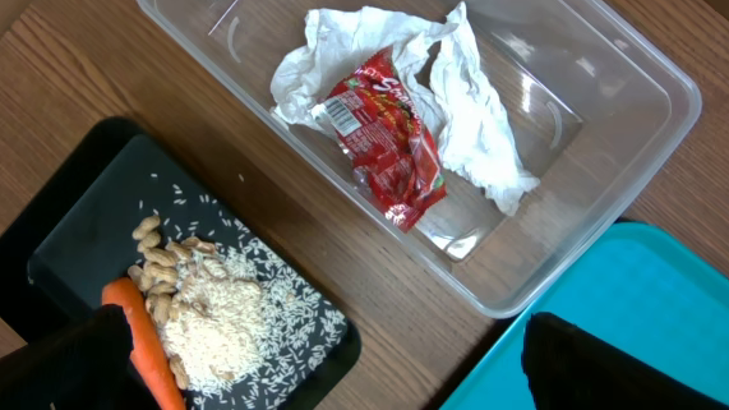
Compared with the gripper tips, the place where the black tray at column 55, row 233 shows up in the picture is higher.
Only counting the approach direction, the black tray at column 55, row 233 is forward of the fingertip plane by 23 cm.
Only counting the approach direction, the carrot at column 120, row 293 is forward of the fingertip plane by 19 cm.
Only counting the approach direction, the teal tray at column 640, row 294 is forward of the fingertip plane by 19 cm.
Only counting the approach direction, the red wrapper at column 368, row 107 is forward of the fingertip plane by 22 cm.
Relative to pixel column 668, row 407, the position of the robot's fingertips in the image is higher.
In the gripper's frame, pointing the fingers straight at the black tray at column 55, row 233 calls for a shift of 24 cm left and 13 cm down.
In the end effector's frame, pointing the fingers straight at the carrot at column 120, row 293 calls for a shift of 17 cm left and 15 cm down.
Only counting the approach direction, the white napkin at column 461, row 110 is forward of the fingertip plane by 24 cm.
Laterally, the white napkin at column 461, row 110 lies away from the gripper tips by 10 cm right.
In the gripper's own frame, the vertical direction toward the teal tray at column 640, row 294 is down.
